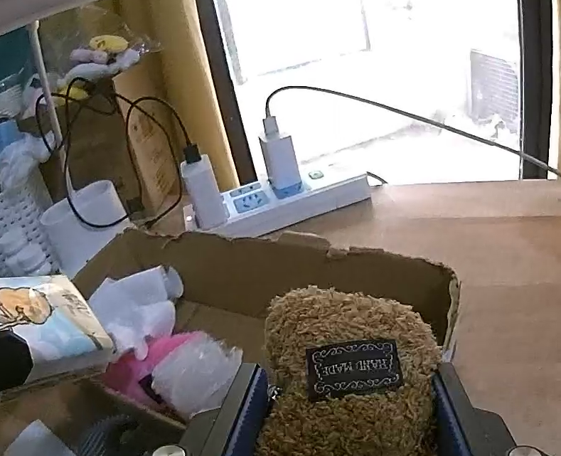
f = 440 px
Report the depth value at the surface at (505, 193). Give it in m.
About 0.391 m.

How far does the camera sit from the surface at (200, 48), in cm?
The depth is 56.4 cm.

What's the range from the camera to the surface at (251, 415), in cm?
I'd say 10.0 cm.

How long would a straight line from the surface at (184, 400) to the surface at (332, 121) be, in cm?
The distance is about 216.9 cm.

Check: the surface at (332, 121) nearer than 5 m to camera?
Yep.

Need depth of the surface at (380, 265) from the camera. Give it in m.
About 0.241 m from the camera.

